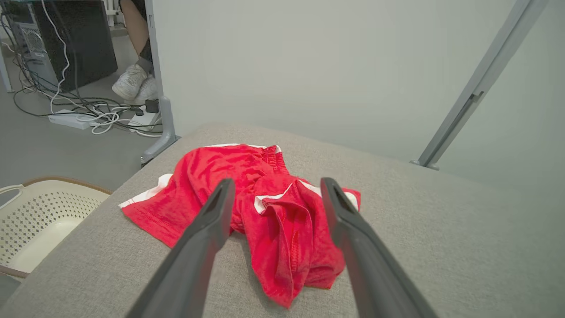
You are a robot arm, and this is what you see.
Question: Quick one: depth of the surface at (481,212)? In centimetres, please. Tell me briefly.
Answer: It's about 35.7 cm away.

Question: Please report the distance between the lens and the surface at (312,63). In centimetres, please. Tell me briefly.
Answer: It's 66.5 cm away.

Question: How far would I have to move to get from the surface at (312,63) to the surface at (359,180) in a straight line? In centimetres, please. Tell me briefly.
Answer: They're about 45.1 cm apart.

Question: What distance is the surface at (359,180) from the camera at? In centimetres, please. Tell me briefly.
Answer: Around 37.6 cm.

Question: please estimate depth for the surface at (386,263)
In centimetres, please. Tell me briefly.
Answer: 6.2 cm or so.

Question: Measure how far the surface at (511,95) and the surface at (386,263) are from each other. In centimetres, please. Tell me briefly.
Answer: The distance is about 86.7 cm.

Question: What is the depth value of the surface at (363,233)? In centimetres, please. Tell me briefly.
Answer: 7.2 cm.

